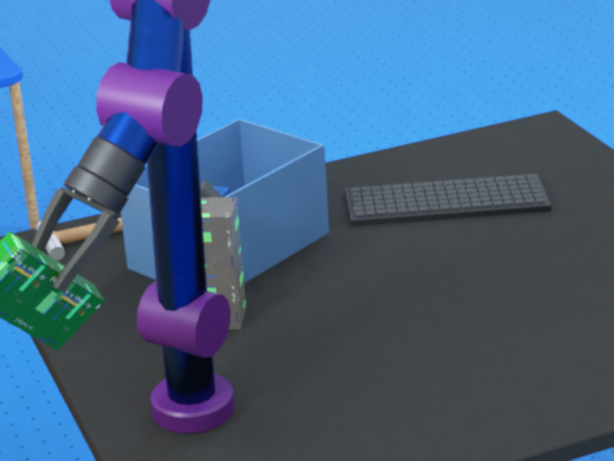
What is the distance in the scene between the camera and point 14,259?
1.988 m

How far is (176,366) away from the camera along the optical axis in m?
2.368

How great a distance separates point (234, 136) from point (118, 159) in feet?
3.032

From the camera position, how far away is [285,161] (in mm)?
2918

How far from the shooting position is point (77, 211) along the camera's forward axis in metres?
4.532

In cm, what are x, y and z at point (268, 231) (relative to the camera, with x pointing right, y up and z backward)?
(-6.5, -0.2, -278.9)

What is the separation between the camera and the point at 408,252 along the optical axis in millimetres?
2841

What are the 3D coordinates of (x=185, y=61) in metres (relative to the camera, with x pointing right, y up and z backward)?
(-0.160, 0.222, -2.181)

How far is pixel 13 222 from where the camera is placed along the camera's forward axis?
14.751 ft

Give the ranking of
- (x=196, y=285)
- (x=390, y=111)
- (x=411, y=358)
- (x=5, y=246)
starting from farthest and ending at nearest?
1. (x=390, y=111)
2. (x=411, y=358)
3. (x=196, y=285)
4. (x=5, y=246)

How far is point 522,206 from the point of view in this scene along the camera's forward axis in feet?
9.646

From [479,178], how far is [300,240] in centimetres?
39.3

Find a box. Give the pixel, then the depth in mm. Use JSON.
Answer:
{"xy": [39, 296], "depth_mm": 2039}

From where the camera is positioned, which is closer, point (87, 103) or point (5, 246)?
point (5, 246)

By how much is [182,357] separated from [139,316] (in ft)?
0.279

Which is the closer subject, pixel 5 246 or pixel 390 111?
pixel 5 246

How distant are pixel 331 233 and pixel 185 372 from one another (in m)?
0.621

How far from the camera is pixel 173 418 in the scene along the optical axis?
2381mm
